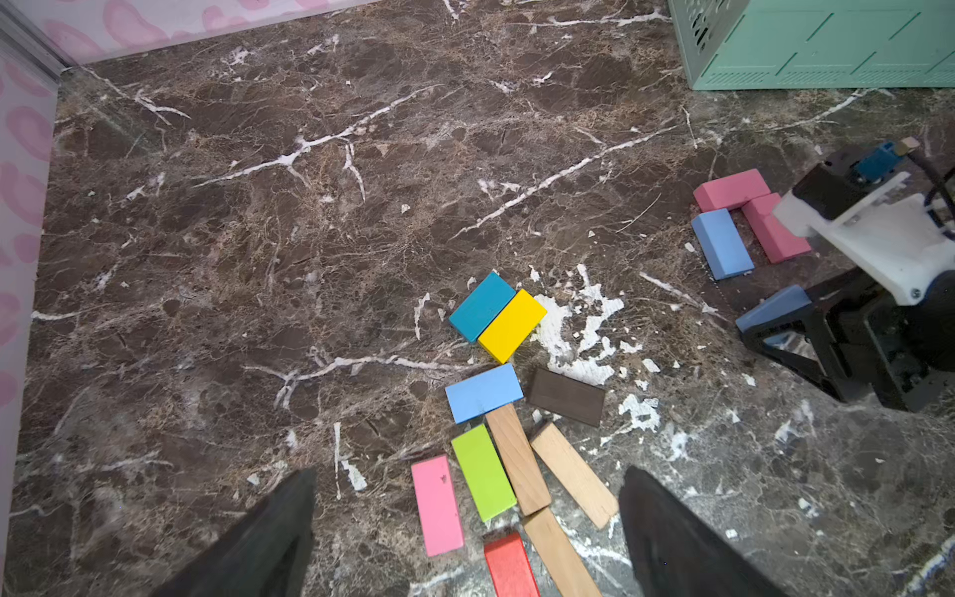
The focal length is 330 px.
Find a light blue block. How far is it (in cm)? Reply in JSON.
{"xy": [479, 394], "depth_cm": 27.7}
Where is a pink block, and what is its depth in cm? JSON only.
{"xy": [442, 531], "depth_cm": 25.0}
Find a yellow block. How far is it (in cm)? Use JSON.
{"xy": [522, 314], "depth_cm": 29.7}
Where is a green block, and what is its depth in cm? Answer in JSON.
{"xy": [475, 452], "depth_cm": 26.5}
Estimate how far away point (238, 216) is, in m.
0.35
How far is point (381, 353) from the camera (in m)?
0.30
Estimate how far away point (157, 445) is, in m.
0.28
